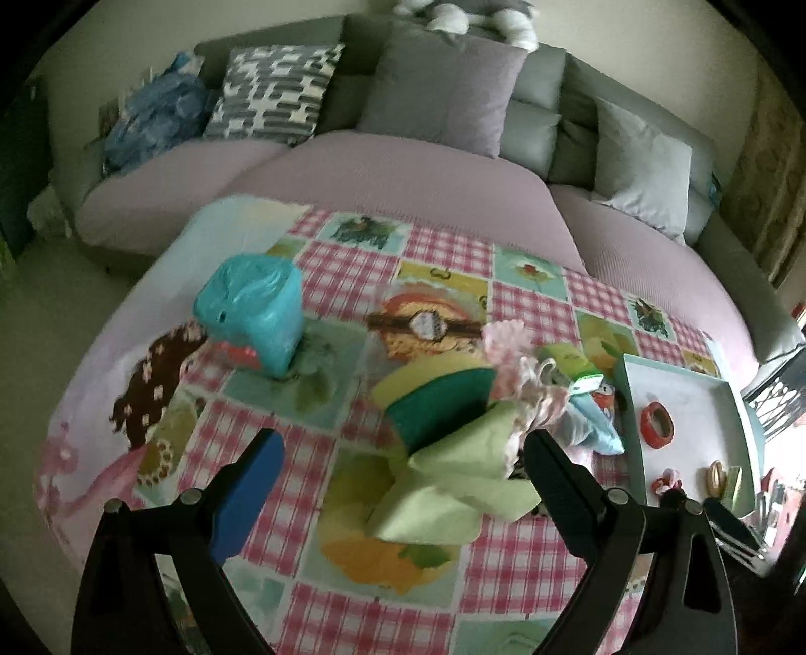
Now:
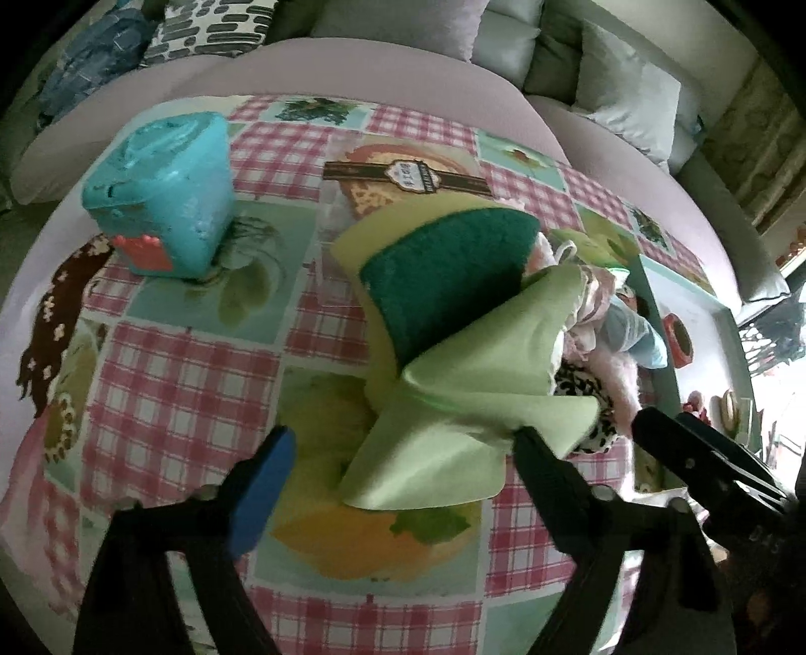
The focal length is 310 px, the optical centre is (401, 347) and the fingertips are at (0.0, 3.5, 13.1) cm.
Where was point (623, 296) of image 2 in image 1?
[600, 394]
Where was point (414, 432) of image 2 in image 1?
[416, 494]
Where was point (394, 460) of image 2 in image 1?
[402, 509]
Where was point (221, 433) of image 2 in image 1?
[292, 484]
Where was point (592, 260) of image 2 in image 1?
[569, 371]
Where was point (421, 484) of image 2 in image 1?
[420, 527]
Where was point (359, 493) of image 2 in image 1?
[379, 528]
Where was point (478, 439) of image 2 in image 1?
[460, 502]
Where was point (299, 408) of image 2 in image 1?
[346, 473]
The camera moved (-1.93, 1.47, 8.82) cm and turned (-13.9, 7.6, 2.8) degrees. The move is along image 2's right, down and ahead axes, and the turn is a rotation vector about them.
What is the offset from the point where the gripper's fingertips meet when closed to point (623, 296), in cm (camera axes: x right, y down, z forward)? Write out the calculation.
Same point in image 1: (600, 394)
Lens distortion: too large to triangulate
Depth ~ 21.6 cm
Right of the camera ~ 19.3 cm
Down from the camera ~ -4.4 cm
From the fingertips = (right, down, depth) - fingertips = (19.3, -4.4, 21.6) - (0.0, 3.5, 13.1) = (19.3, -7.9, 8.5) cm
Would the fingertips close on that exact spot? no
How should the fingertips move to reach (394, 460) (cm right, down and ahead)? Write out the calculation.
Same point in image 1: (402, 509)
Lens distortion: too large to triangulate
Depth ~ 11.1 cm
Right of the camera ~ -0.3 cm
Down from the camera ~ 4.2 cm
From the fingertips = (right, down, depth) - fingertips = (-0.3, 4.2, 11.1) - (0.0, 3.5, 13.1) = (-0.3, 0.7, -2.0) cm
Would the fingertips close on that exact spot? yes
